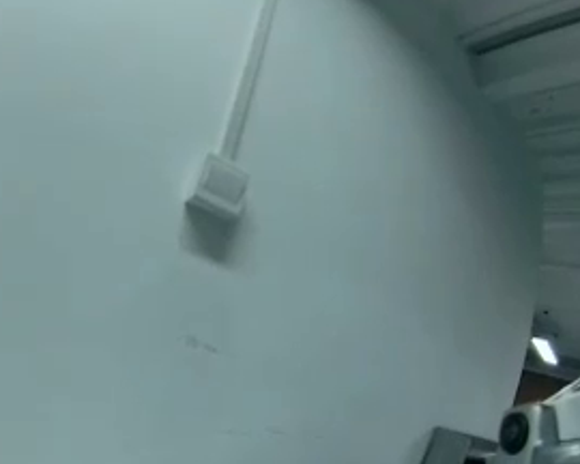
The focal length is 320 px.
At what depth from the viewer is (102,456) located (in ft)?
1.226

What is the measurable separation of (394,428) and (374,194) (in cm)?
64.7

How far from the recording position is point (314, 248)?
2.356 ft

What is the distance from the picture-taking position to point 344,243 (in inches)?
30.65

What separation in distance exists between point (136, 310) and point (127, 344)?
0.192 ft

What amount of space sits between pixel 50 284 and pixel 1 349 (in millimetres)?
126

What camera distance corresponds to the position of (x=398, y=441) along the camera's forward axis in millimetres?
884

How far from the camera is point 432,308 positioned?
3.323 feet

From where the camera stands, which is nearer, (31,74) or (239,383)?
(31,74)

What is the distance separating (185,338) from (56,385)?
0.231 m

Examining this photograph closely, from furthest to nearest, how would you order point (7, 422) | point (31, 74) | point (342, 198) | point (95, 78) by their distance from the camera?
point (342, 198) > point (95, 78) > point (31, 74) > point (7, 422)

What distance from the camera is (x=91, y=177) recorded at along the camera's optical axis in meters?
0.454

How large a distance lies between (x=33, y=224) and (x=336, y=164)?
62.9 centimetres

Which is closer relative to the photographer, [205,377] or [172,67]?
[205,377]

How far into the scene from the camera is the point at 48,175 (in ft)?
1.353

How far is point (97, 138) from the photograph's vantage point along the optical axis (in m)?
0.470

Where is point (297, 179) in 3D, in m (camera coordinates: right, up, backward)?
(0.016, 0.107, -0.712)

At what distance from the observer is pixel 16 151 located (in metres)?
0.387

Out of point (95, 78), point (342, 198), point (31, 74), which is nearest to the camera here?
point (31, 74)

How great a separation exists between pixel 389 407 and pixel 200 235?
71.4 centimetres

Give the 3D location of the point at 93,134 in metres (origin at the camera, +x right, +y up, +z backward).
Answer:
(-0.290, 0.174, -0.467)

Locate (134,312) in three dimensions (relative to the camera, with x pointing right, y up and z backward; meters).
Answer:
(-0.240, -0.118, -0.460)

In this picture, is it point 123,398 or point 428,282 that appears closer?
point 123,398
